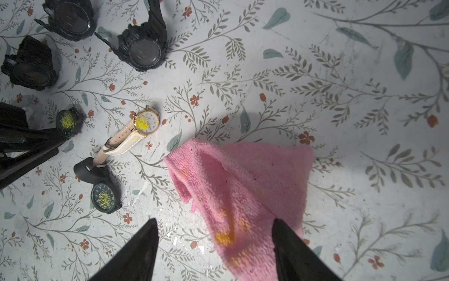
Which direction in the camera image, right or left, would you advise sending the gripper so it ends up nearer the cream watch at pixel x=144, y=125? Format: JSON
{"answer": "left"}
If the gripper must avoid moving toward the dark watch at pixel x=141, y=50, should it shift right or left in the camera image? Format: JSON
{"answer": "right"}
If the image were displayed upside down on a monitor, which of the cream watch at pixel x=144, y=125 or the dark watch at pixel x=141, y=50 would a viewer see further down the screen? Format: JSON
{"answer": "the dark watch"}
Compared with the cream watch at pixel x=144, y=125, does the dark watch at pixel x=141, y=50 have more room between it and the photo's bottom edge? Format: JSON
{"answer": "yes"}
